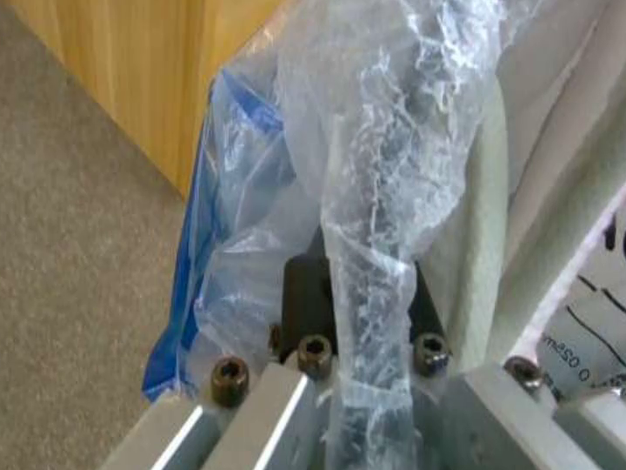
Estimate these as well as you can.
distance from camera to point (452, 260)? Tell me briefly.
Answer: It's about 13.9 cm away.
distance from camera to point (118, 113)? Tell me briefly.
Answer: It's about 49.2 cm away.
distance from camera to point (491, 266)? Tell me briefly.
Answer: It's about 13.8 cm away.
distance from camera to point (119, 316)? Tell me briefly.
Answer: It's about 40.5 cm away.
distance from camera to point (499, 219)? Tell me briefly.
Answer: It's about 13.9 cm away.
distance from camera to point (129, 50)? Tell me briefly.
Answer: It's about 42.3 cm away.
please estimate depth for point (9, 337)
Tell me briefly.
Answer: 36.3 cm or so.
